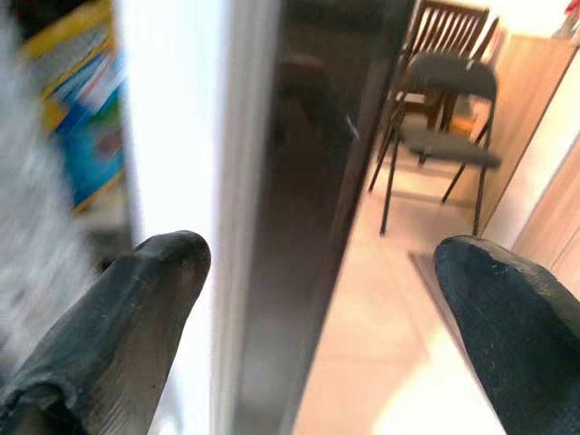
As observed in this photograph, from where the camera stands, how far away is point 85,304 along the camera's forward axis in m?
0.063

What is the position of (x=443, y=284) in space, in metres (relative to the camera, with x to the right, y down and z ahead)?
(0.042, 0.019, 0.099)

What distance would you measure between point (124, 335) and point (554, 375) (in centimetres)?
7.2

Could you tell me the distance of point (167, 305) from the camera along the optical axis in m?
0.076

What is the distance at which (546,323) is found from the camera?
0.063 m

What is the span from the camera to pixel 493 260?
77mm

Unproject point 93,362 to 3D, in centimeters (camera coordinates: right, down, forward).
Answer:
(-3.0, 2.3, 5.5)

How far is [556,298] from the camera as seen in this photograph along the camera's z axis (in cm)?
6.6

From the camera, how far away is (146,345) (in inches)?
2.61

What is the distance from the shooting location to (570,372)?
0.059 m

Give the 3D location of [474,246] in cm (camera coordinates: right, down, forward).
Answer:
(4.3, 0.7, 8.4)

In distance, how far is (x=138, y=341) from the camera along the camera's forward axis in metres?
0.063

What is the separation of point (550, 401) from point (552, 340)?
1.0 centimetres

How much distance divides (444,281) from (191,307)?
2.71 inches

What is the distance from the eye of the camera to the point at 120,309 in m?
0.062
